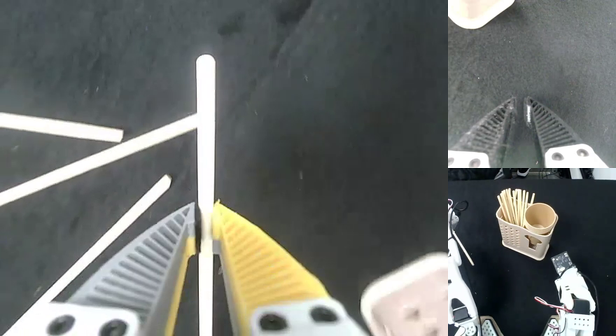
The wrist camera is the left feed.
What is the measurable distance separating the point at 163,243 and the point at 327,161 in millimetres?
125

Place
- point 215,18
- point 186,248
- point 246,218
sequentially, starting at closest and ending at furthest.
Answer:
point 186,248 < point 215,18 < point 246,218

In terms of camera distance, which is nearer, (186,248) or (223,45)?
(186,248)

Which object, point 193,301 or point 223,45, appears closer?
point 223,45

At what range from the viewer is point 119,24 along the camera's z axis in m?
0.164

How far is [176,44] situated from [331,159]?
112 mm

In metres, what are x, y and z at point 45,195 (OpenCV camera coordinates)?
(-0.101, 0.019, 0.190)

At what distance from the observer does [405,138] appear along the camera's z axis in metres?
0.193

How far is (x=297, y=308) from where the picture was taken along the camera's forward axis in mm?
77

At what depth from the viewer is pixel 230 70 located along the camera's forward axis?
0.573 ft

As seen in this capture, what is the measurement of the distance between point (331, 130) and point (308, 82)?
0.105 feet

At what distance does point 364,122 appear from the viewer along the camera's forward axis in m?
0.188

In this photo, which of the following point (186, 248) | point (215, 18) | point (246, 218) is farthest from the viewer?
point (246, 218)

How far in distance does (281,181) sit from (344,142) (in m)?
0.044

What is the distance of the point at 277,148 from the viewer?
0.190m

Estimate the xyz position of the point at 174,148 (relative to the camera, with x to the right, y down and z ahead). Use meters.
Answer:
(-0.024, -0.009, 0.186)

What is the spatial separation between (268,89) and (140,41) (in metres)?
0.073

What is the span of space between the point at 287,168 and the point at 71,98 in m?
0.130

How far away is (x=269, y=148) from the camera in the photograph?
0.621 ft

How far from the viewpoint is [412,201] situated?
0.205 meters

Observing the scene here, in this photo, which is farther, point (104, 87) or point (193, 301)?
point (193, 301)

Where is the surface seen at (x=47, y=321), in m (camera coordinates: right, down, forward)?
(-0.037, 0.035, 0.070)

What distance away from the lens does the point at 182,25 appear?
0.166 meters
